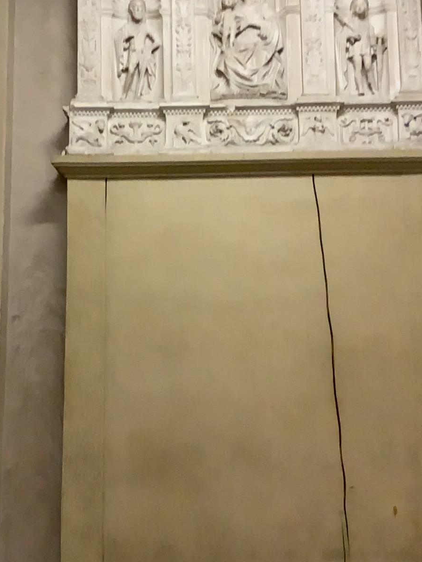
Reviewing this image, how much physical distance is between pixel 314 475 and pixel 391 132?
1.97 m

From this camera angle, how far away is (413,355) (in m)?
4.22

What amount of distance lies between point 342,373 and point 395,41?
1978mm

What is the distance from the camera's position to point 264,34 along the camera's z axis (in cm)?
444

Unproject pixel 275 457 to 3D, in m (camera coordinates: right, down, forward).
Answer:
(0.34, 0.95, 4.17)

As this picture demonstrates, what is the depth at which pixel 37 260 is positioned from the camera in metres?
4.51

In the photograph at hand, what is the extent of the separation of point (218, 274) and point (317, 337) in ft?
2.13

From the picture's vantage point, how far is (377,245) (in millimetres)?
4289

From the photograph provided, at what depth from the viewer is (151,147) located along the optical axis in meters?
4.31

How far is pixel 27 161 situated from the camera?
4515 millimetres

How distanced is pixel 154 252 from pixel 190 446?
1.08 m

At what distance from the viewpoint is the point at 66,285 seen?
14.1 ft

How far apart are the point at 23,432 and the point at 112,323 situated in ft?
2.77

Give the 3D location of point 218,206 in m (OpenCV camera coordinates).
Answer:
(0.04, -0.42, 4.29)

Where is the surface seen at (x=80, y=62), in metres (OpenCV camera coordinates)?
(-0.78, -1.30, 4.37)

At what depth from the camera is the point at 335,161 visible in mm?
4307

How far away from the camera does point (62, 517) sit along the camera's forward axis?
13.5 ft

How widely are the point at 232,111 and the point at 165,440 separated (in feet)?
6.25
